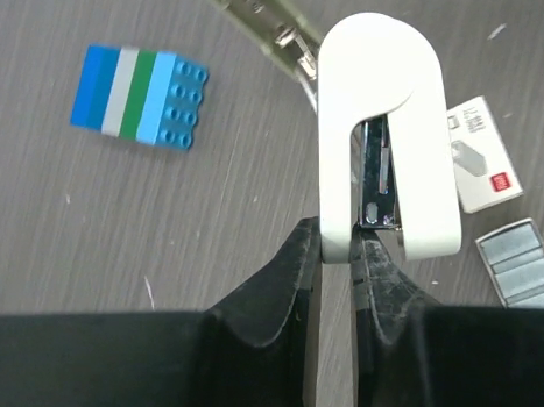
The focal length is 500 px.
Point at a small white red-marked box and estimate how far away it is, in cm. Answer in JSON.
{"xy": [488, 184], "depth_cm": 25.5}
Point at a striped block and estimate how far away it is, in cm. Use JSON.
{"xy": [141, 86], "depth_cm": 35.1}
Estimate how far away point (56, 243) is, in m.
0.419
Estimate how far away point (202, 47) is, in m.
0.375
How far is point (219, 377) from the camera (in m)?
0.040
